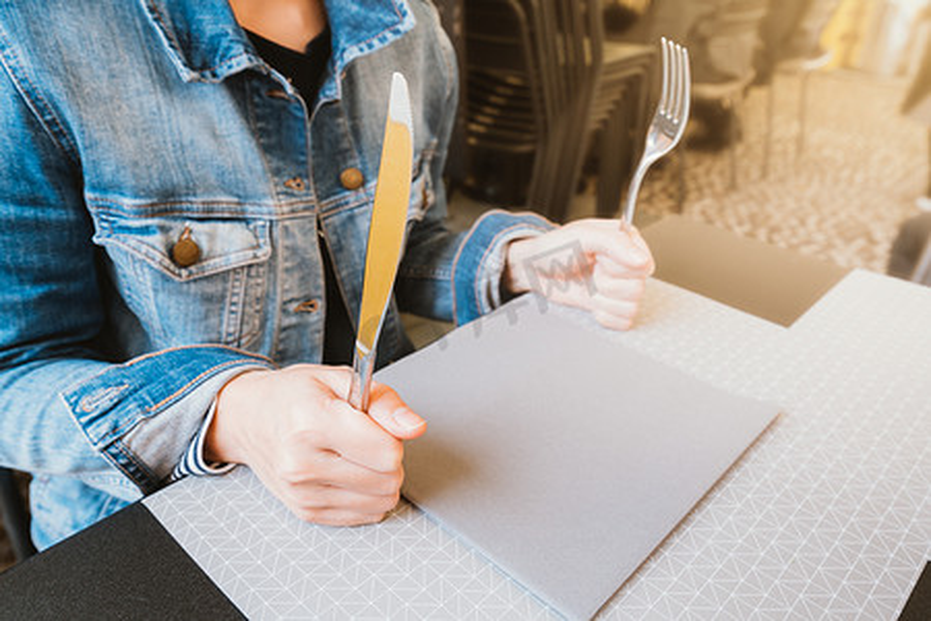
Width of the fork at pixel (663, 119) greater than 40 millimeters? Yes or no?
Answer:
no
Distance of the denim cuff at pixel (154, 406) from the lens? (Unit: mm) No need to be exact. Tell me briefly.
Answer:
It's 481 millimeters away.
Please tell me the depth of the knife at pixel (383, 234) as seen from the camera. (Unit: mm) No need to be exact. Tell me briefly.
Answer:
It's about 387 millimeters away.
